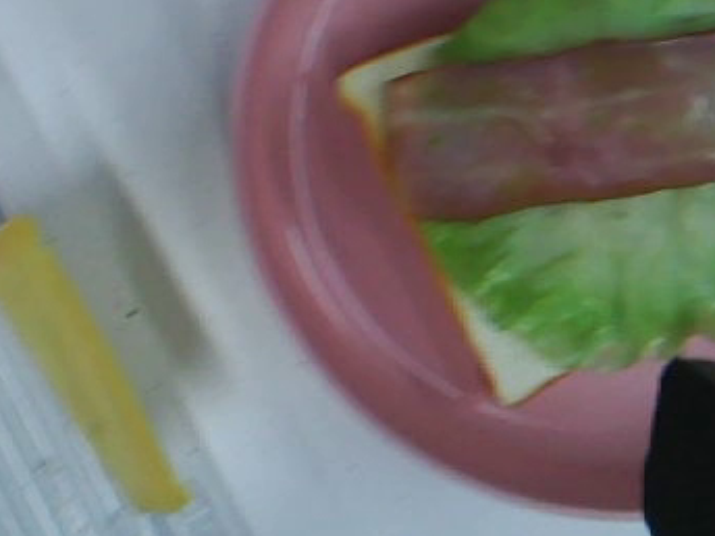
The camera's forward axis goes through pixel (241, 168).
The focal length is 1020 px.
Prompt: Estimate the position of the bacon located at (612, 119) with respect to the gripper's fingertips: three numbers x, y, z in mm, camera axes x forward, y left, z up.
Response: [164, -103, 45]

